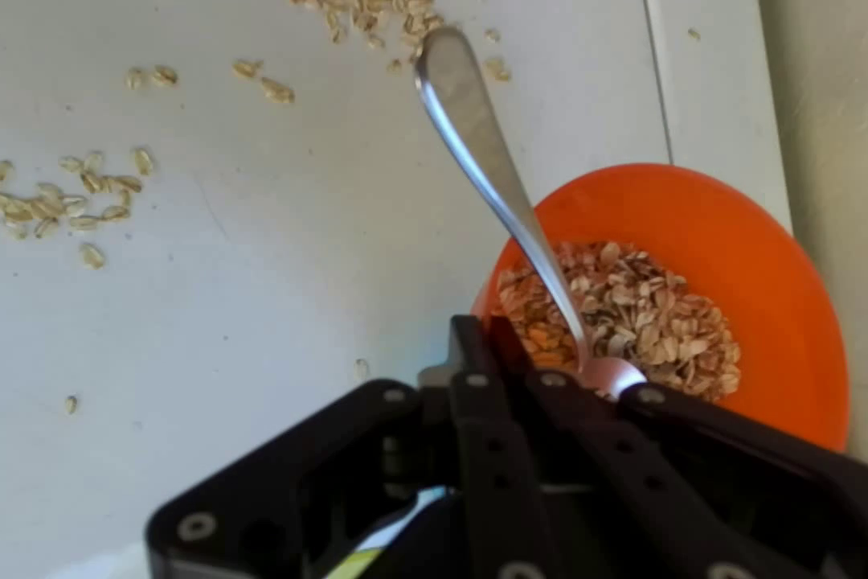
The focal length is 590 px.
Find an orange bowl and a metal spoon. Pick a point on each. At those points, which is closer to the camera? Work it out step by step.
Orange bowl: pixel (776, 242), depth ≈ 18.5 cm
Metal spoon: pixel (488, 153), depth ≈ 14.7 cm
Comparison: 14.7 < 18.5
Answer: metal spoon
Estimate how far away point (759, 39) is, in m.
0.346
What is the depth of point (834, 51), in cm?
36.1
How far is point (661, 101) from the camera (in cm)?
32.1
